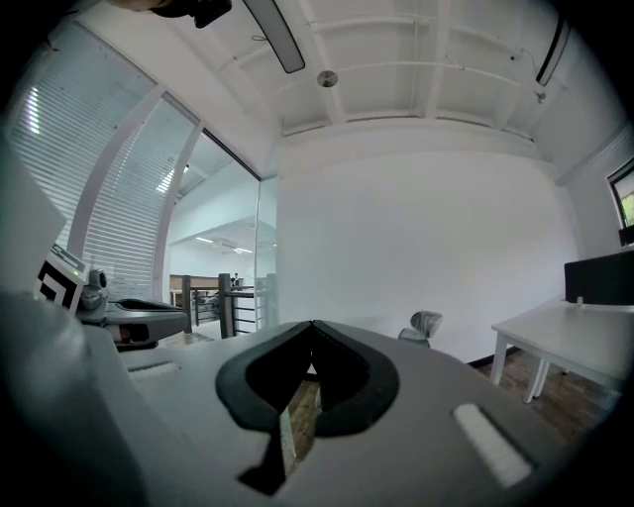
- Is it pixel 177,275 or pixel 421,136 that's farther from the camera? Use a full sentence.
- Of pixel 177,275 and pixel 421,136, the one farther from the camera is pixel 177,275.
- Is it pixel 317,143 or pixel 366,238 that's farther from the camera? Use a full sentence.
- Of pixel 317,143 and pixel 366,238, the one farther from the camera is pixel 317,143.
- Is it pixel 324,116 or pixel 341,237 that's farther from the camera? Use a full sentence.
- Of pixel 324,116 and pixel 341,237, the one farther from the camera is pixel 324,116.
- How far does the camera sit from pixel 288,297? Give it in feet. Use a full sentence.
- The distance between the lens and pixel 288,297 is 4.9 ft.
